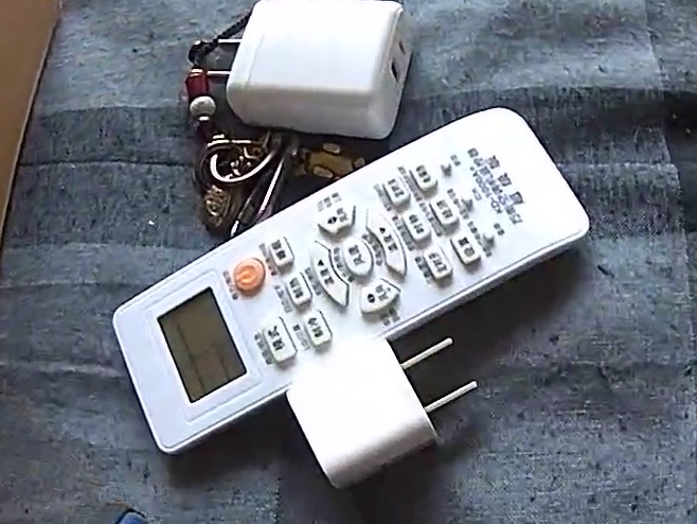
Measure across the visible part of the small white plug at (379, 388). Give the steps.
Physical span ≈ 3.1 cm
Endpoints: (355, 341), (412, 451)
Span in pixels = sqrt((412 - 355)^2 + (451 - 341)^2) = 124 px
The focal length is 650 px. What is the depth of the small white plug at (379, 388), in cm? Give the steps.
Depth = focal length * physical span / span in pixels = 650 * 3.1 / 124 = 16.2 cm
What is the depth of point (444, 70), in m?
0.20
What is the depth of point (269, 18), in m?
0.19
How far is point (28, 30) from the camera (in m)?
0.20
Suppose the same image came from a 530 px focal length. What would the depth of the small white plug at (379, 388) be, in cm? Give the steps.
Depth = focal length * physical span / span in pixels = 530 * 3.1 / 124 = 13.2 cm
